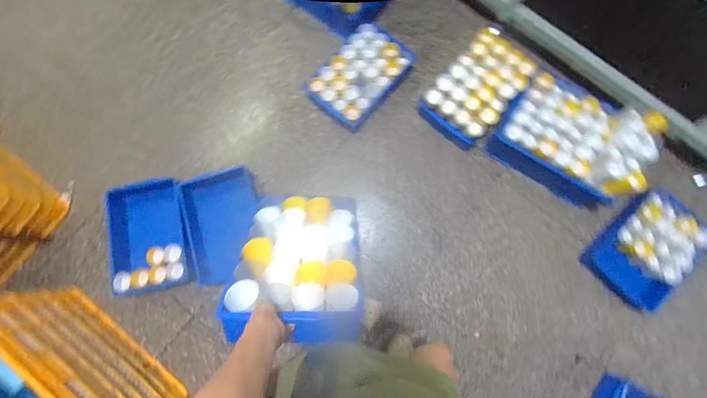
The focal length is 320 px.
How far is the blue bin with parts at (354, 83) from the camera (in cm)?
127.6
